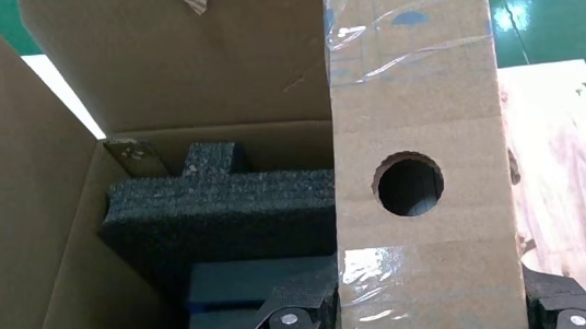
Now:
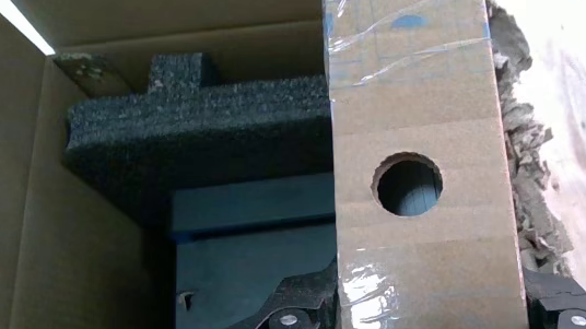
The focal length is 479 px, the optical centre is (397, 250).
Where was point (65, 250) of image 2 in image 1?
[86, 315]
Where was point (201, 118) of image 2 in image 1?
[227, 201]
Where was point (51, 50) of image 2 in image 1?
[103, 135]
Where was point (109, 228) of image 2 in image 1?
[130, 295]
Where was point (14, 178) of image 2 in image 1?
[52, 247]
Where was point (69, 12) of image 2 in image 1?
[123, 105]
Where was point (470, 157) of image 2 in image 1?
moved
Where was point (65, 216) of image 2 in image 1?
[91, 283]
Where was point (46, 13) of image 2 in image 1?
[103, 105]
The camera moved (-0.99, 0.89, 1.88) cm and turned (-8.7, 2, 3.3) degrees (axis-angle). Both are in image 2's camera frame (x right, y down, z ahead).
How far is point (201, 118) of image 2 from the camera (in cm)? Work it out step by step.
Same point in image 1: (227, 201)
Lens distortion: small
Without the rotation = (227, 201) rotated by (8.7, -2, -3.3) degrees = (198, 136)
Shift in y = 136 - 118 = 18 px
Pixels from centre = 136 - 250 = -114 px
Depth = (focal length × move down - pixels from centre × move ahead) / shift = (479 × 0.89 - (-114) × 1.88) / 18 = (426.31 - (-214.32)) / 18 = 640.63 / 18 = 35.6 cm
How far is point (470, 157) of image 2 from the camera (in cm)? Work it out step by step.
Same point in image 1: it moved, so can't triangulate
Depth ≈ 13.2 cm
